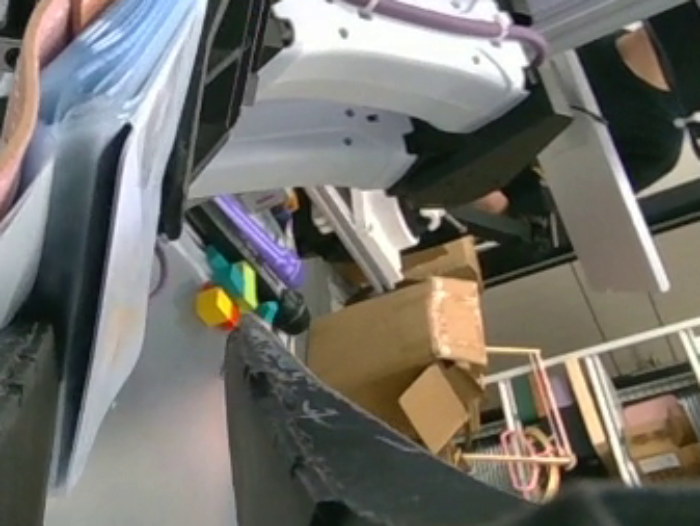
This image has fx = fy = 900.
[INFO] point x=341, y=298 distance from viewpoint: 4.288 meters
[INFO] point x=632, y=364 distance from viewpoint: 4.636 meters
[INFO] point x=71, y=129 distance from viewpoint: 0.123 meters
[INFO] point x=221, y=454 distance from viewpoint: 0.842 meters
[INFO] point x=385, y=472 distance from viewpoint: 0.084 meters
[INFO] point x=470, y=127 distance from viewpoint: 0.520 meters
